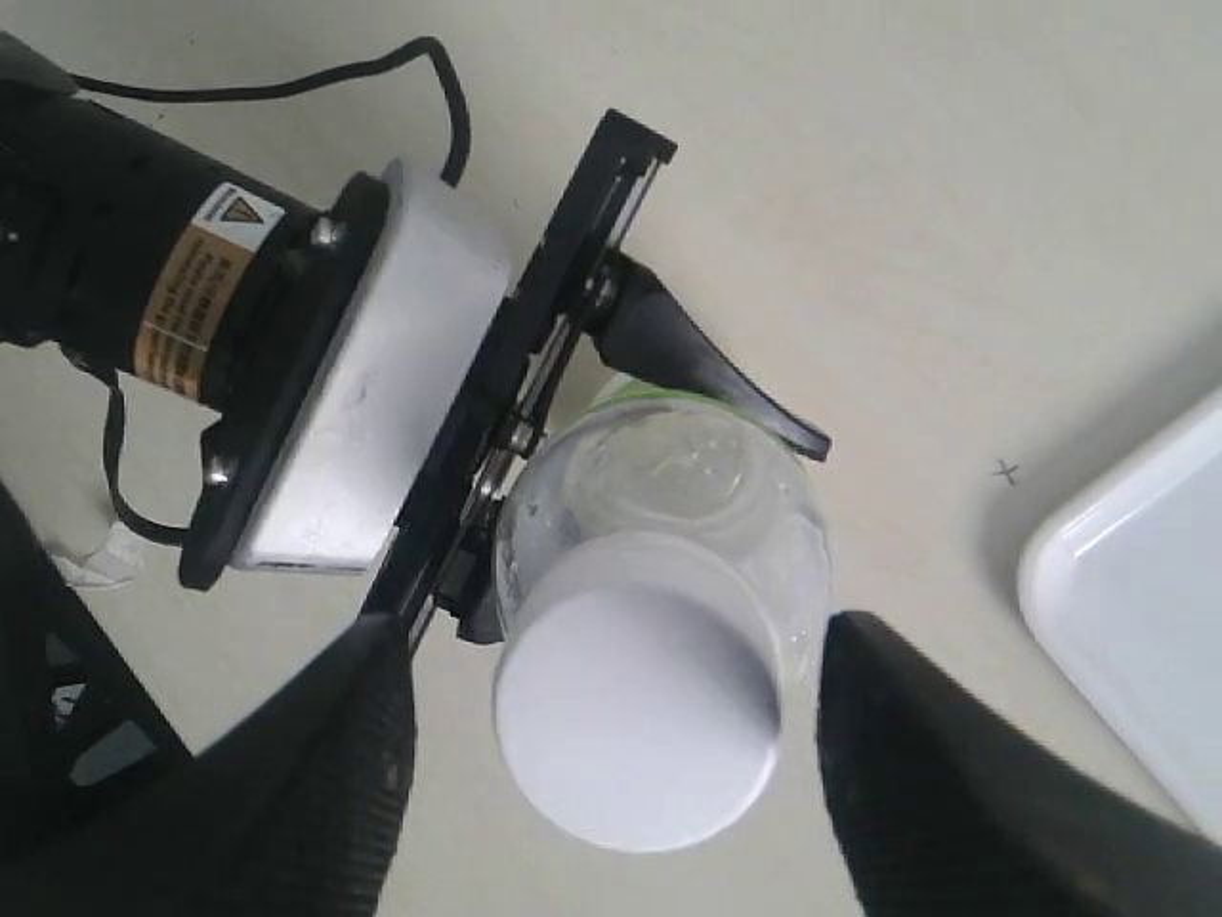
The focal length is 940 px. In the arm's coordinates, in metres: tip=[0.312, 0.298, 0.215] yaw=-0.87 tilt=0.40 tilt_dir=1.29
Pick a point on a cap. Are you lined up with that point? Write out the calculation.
Cap: pixel (634, 719)
Where the gripper would land: (628, 674)
Gap right in the picture ≈ 0.001 m
Gap up in the picture ≈ -0.006 m
Picture right, in the arm's axes = (cos(yaw), sin(yaw)) = (cos(-0.87), sin(-0.87)) = (0.645, -0.764)
Picture up, in the arm's axes = (-sin(yaw), cos(yaw)) = (0.764, 0.645)
Move = gap right * picture right + gap up * picture up = 0.001 * (0.645, -0.764) + (-0.006) * (0.764, 0.645) = (-0.004, -0.005) m
Target = tip + move = (0.312, 0.298) + (-0.004, -0.005) = (0.308, 0.293) m
Length of the move = sqrt((-0.004)^2 + (-0.005)^2) = 0.006 m
Lined up (within 0.02 m)? 0.006 < 0.02, so yes
